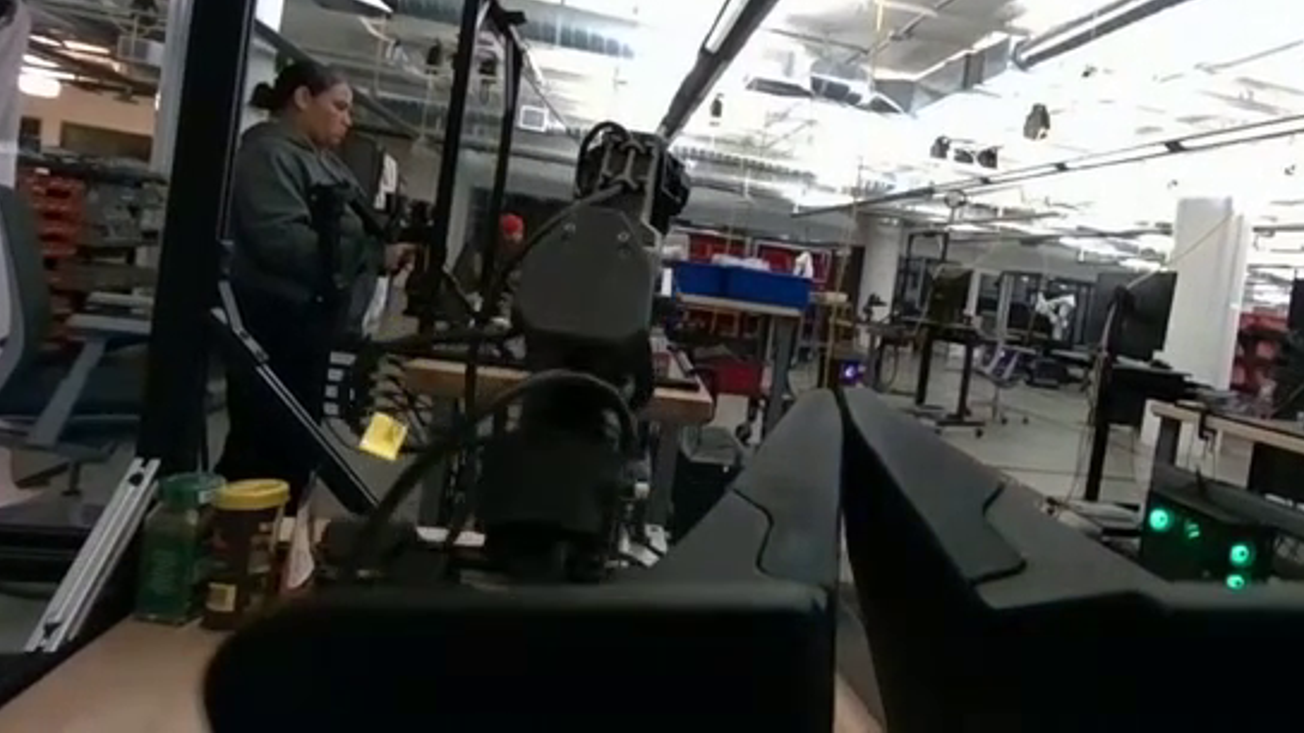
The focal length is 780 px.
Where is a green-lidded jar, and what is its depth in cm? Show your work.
Pixel: (173, 554)
Edges: (163, 620), (189, 472)
Apparent size = sqrt((189 - 163)**2 + (620 - 472)**2) = 150 px
Real size ~ 11.3 cm
Depth = focal length * real size / apparent size = 780 * 11.3 / 150 = 58.8 cm
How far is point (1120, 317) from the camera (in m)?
3.90
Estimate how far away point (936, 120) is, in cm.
562.4
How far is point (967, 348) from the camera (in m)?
5.42
